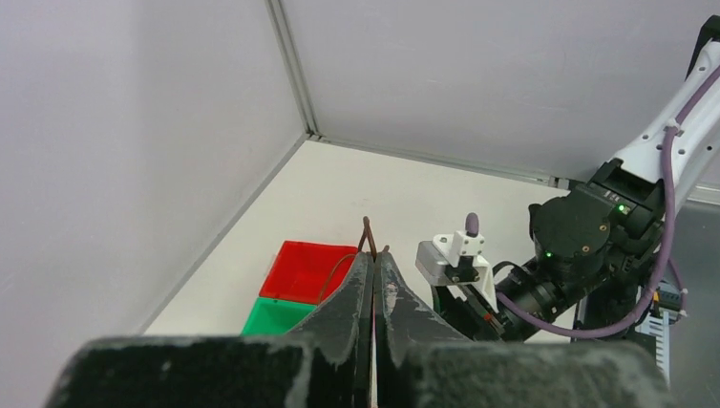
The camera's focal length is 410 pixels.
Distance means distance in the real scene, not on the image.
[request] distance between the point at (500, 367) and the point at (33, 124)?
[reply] 28.4 inches
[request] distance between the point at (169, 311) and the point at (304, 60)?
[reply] 25.0 inches
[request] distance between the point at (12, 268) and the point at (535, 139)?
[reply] 37.2 inches
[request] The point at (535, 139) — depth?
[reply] 34.9 inches
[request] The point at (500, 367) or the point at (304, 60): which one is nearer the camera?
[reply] The point at (500, 367)
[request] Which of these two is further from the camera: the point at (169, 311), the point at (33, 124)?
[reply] The point at (169, 311)
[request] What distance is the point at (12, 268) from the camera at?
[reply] 23.3 inches
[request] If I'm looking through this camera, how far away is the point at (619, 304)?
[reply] 25.0 inches
